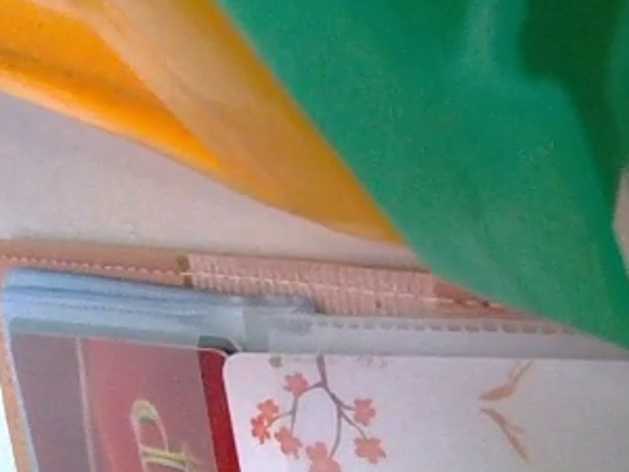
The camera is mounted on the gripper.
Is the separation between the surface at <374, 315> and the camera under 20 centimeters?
Yes.

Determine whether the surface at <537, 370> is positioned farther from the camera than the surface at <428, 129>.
Yes.

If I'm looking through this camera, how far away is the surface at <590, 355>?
Looks like 7.7 centimeters.

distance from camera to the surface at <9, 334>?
I'd say 14.8 centimeters.

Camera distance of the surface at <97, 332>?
Maybe 12.9 centimeters.

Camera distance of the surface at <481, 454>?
I'd estimate 8.4 centimeters.

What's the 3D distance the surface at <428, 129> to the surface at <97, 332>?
I'd say 10.3 centimeters.

